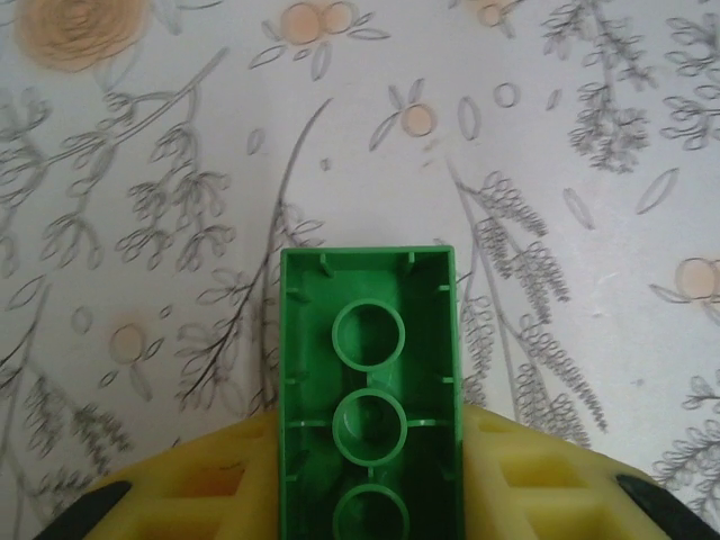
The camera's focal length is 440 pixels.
Query: How far off is the point at (477, 352) from whoever took this picture? Measure in inches. Roughly is fine.
Result: 4
Query: What depth does the camera see the green lego near (370, 384) at? Measure in inches. Roughly is fine.
Result: 3
Query: How far away does the point at (33, 141) sit from the point where this was shot? Measure in inches. Roughly is fine.
Result: 5
